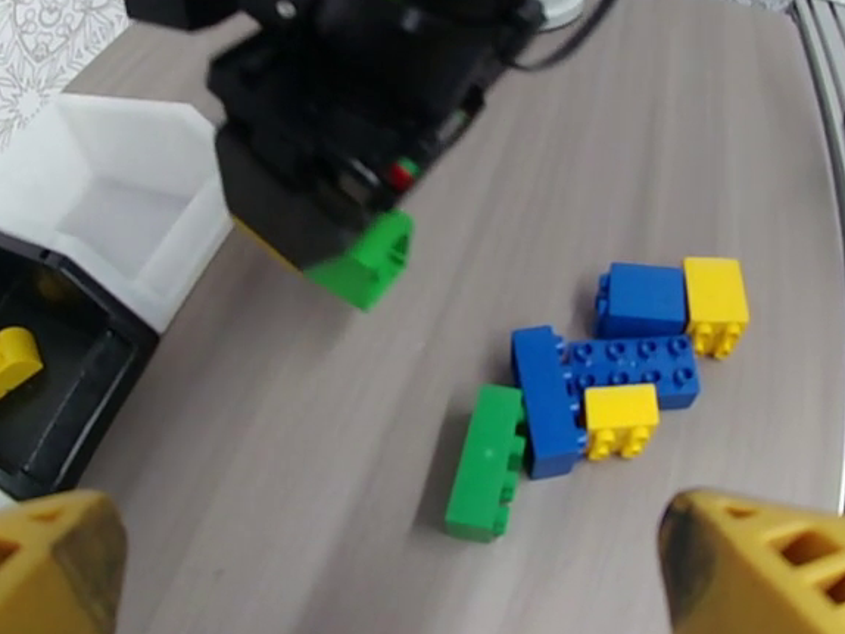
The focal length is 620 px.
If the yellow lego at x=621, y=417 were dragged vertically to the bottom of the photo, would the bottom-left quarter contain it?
no
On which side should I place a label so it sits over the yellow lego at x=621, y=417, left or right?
right
